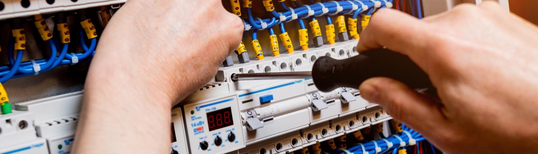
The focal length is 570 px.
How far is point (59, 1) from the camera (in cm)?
57.7
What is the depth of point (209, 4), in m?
0.559
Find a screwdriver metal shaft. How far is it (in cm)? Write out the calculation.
Position in the image: (272, 76)
Edge pixels: (232, 77), (311, 75)
Span in the image = sqrt((311 - 232)**2 + (77 - 75)**2) = 79 px
Actual span ~ 8.4 cm
Depth = focal length * actual span / span in the image = 570 * 8.4 / 79 = 60.6 cm
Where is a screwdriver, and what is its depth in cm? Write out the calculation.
Position in the image: (354, 71)
Edge pixels: (231, 76), (421, 70)
Span in the image = sqrt((421 - 231)**2 + (76 - 70)**2) = 190 px
Actual span ~ 15.2 cm
Depth = focal length * actual span / span in the image = 570 * 15.2 / 190 = 45.6 cm
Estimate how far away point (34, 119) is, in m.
0.581
